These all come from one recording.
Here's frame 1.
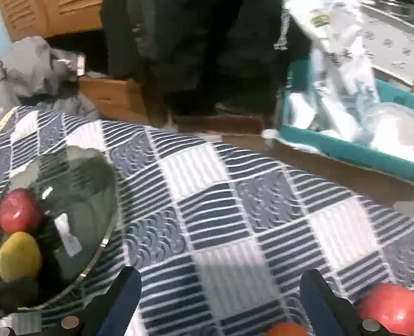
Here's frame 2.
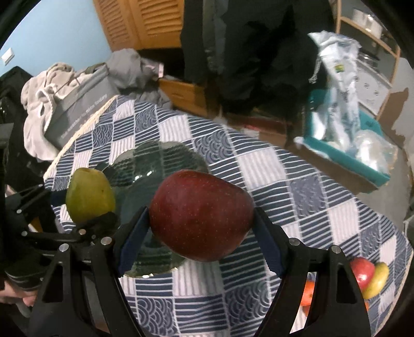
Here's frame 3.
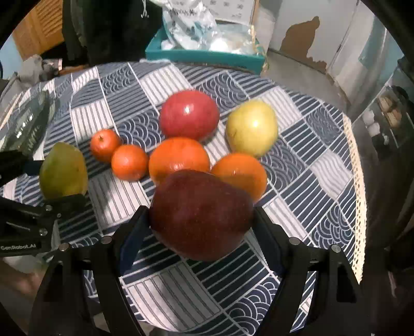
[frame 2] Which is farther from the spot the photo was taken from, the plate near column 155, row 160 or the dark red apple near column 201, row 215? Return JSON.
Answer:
{"estimate": "plate"}
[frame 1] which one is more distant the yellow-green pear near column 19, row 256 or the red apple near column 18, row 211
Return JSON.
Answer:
{"estimate": "red apple"}
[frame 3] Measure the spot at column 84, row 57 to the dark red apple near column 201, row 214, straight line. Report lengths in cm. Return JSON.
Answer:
{"estimate_cm": 91}
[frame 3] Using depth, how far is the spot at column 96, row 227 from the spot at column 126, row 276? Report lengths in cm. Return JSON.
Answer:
{"estimate_cm": 7}
